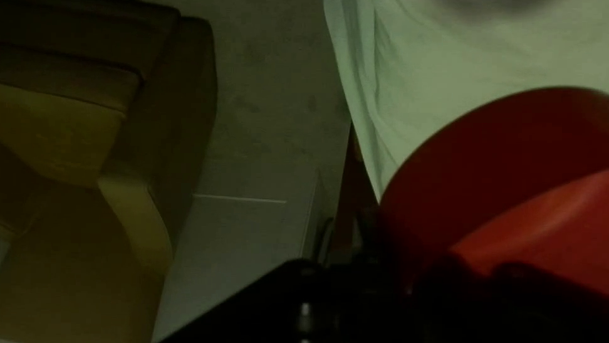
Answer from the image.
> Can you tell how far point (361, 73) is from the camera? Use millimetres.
526 millimetres, roughly.
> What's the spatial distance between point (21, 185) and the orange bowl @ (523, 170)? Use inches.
That's roughly 60.6 inches.
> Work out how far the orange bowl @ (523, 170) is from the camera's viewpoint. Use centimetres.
Estimated at 12.0 centimetres.
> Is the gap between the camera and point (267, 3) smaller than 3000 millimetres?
Yep
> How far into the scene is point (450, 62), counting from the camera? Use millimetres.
421 millimetres.
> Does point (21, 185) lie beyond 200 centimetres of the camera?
Nope
